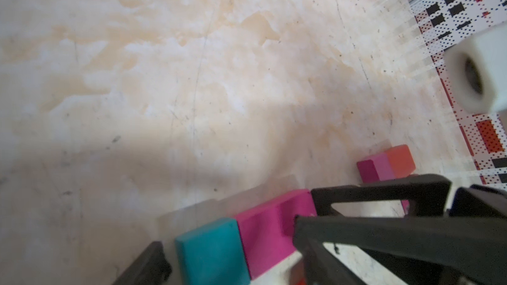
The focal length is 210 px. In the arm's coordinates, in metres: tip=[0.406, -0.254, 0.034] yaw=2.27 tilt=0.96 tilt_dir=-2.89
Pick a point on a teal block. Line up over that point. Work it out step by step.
Teal block: pixel (211, 256)
Spot straight below the gripper: (224, 250)
Error right in the image: about -0.007 m
Error up in the image: about -0.002 m
Image right, in the arm's axes = (cos(yaw), sin(yaw)) = (cos(2.27), sin(2.27)) = (-0.644, 0.765)
Image up, in the arm's axes = (-sin(yaw), cos(yaw)) = (-0.765, -0.644)
Move = error right * image right + error up * image up = -0.007 * (-0.644, 0.765) + (-0.002) * (-0.765, -0.644) = (0.006, -0.004) m
New position = tip + move = (0.406, -0.254) + (0.006, -0.004) = (0.412, -0.258) m
Distance to move = sqrt(0.006^2 + (-0.004)^2) = 0.007 m
Lined up before moving (within 0.02 m)? 0.007 < 0.02, so yes
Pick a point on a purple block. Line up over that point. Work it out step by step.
Purple block: pixel (266, 223)
Spot straight below the gripper: (224, 250)
Error right in the image: about 0.026 m
Error up in the image: about 0.011 m
Image right, in the arm's axes = (cos(yaw), sin(yaw)) = (cos(2.27), sin(2.27)) = (-0.644, 0.765)
Image up, in the arm's axes = (-sin(yaw), cos(yaw)) = (-0.765, -0.644)
Move = error right * image right + error up * image up = 0.026 * (-0.644, 0.765) + 0.011 * (-0.765, -0.644) = (-0.025, 0.013) m
New position = tip + move = (0.406, -0.254) + (-0.025, 0.013) = (0.381, -0.241) m
Distance to move = sqrt((-0.025)^2 + 0.013^2) = 0.028 m
Lined up before moving (within 0.02 m)? 0.028 >= 0.02, so no
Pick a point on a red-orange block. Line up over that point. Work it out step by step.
Red-orange block: pixel (402, 163)
Spot straight below the gripper: (224, 250)
Error right in the image: about 0.213 m
Error up in the image: about 0.064 m
Image right, in the arm's axes = (cos(yaw), sin(yaw)) = (cos(2.27), sin(2.27)) = (-0.644, 0.765)
Image up, in the arm's axes = (-sin(yaw), cos(yaw)) = (-0.765, -0.644)
Move = error right * image right + error up * image up = 0.213 * (-0.644, 0.765) + 0.064 * (-0.765, -0.644) = (-0.186, 0.122) m
New position = tip + move = (0.406, -0.254) + (-0.186, 0.122) = (0.220, -0.132) m
Distance to move = sqrt((-0.186)^2 + 0.122^2) = 0.222 m
Lined up before moving (within 0.02 m)? 0.222 >= 0.02, so no
